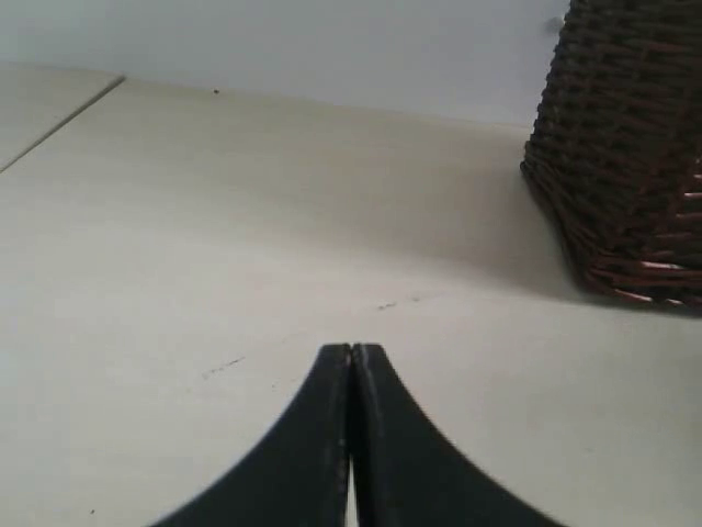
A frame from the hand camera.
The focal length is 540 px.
1. How far from the camera would you say the basket @ (636, 165) is in centimeters? Number only.
37
2. Camera view: the basket @ (636, 165) left or right of the gripper?
right
